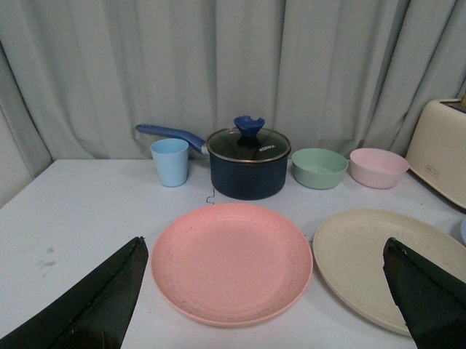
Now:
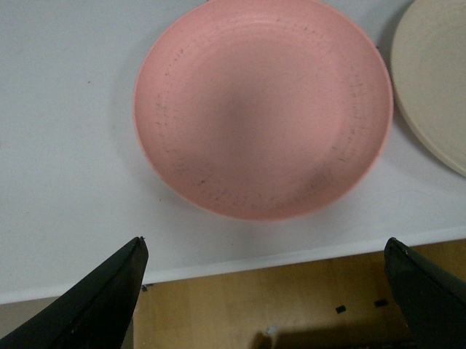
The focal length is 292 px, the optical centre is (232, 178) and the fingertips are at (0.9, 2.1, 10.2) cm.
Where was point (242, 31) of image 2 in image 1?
[229, 223]
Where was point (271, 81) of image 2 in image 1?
[242, 250]
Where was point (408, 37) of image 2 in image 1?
[327, 237]
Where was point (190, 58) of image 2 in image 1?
[195, 232]
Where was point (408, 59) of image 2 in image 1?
[327, 248]
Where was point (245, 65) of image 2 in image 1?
[227, 240]
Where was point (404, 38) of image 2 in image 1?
[324, 237]
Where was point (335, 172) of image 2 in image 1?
[276, 306]
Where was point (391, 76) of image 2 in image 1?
[316, 256]
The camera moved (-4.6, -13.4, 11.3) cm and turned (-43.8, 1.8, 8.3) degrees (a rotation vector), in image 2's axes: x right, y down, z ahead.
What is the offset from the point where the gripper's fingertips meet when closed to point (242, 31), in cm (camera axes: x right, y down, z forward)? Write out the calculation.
Same point in image 1: (229, 223)
Lens distortion: small
Without the rotation = (229, 223) rotated by (43.8, -1.8, -8.3) degrees = (206, -25)
Shift in y = -25 - 31 = -56 px
Pixels from centre = -25 - 178 = -203 px
Depth = (focal length * move down - pixels from centre * move ahead) / shift = (292 * (-13.4) - (-203) * 11.3) / (-56) = (-3912.8 - (-2293.9)) / (-56) = -1618.9 / (-56) = 28.9 cm
Right of the camera: about 0.9 cm
Down from the camera: about -14.7 cm
Offset = (right, down, depth) - fingertips = (0.9, -14.7, 28.9) - (0.9, 2.1, 10.2) = (0.0, -16.8, 18.7) cm
Between the fingers? no
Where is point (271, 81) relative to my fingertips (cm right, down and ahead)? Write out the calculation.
Same point in image 1: (242, 250)
Lens distortion: small
Without the rotation = (242, 250) rotated by (43.8, -1.8, -8.3) degrees = (226, 9)
Shift in y = 9 - 81 = -72 px
Pixels from centre = 9 - 178 = -169 px
Depth = (focal length * move down - pixels from centre * move ahead) / shift = (292 * (-13.4) - (-169) * 11.3) / (-72) = (-3912.8 - (-1909.7)) / (-72) = -2003.1 / (-72) = 27.8 cm
Right of the camera = (x - centre x) * depth / focal length = (271 - 232) * 27.8 / 292 = 3.7 cm
Down from the camera = (y - centre y) * depth / focal length = (81 - 178) * 27.8 / 292 = -9.2 cm
Offset = (right, down, depth) - fingertips = (3.7, -9.2, 27.8) - (0.9, 2.1, 10.2) = (2.8, -11.3, 17.6) cm
Between the fingers? no
